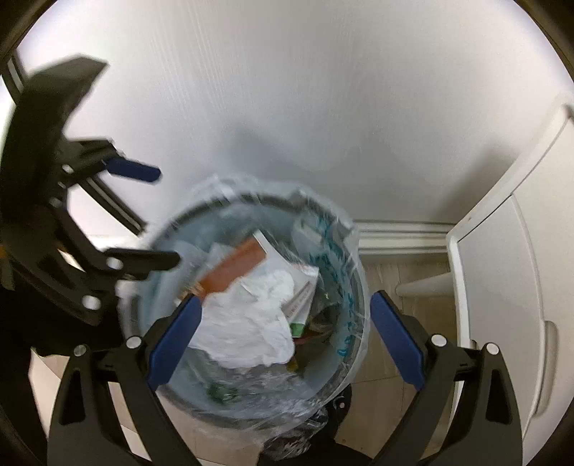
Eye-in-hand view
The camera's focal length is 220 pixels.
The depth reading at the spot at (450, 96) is 15.9 cm.
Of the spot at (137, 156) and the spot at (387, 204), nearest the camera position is the spot at (137, 156).
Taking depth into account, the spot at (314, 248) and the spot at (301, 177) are 13.5 cm apart.
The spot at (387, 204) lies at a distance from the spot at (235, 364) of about 36.2 cm.
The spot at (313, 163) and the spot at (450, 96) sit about 21.3 cm from each other.
